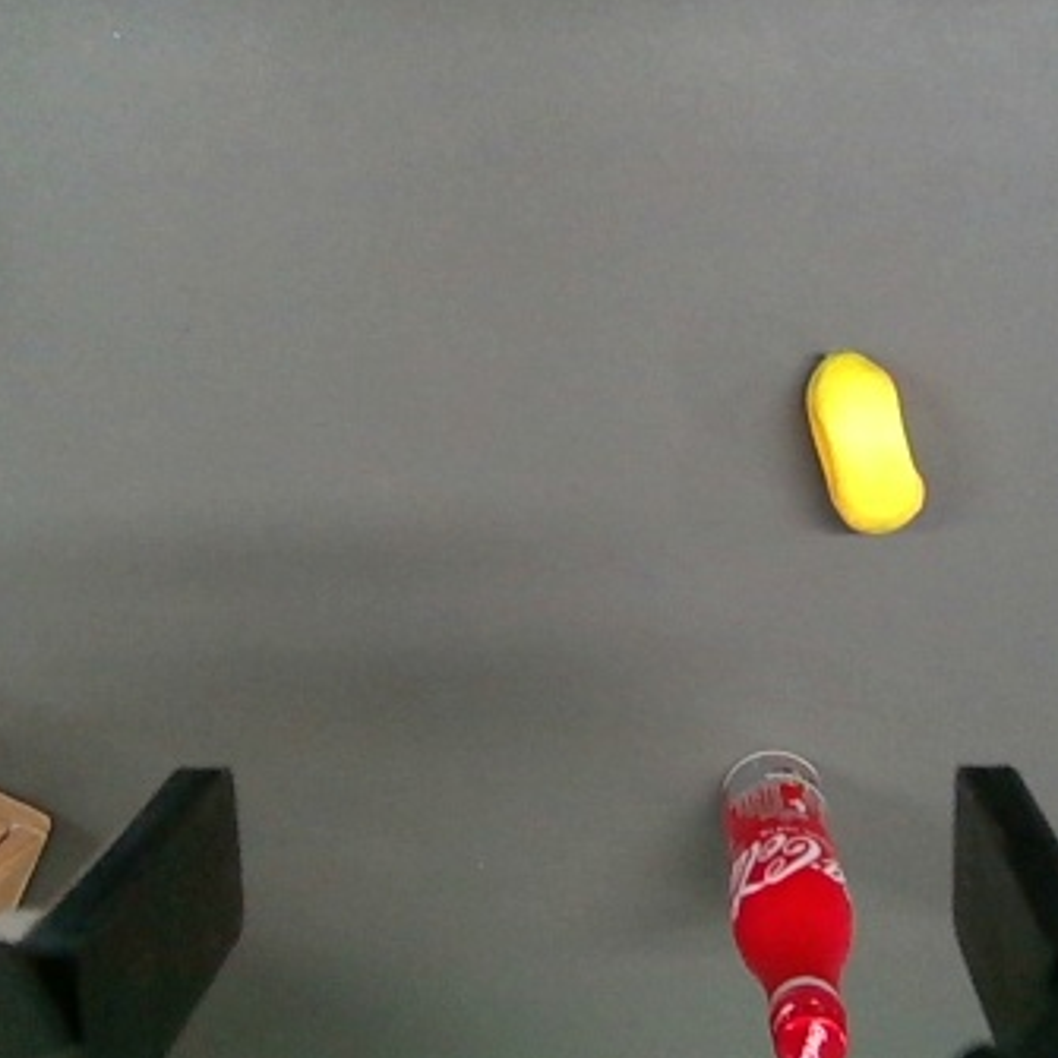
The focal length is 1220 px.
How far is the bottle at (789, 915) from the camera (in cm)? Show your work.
True size ≈ 5.0 cm
Opposite edges: (730, 919), (850, 911)
Size in the image = √((850 − 730)² + (919 − 911)²) = 120 px
Distance = focal length × true size ÷ size in the image = 1220 × 5.0 ÷ 120 = 50.8 cm
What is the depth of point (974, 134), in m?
0.574
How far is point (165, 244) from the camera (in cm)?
57.9
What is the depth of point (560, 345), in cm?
58.8
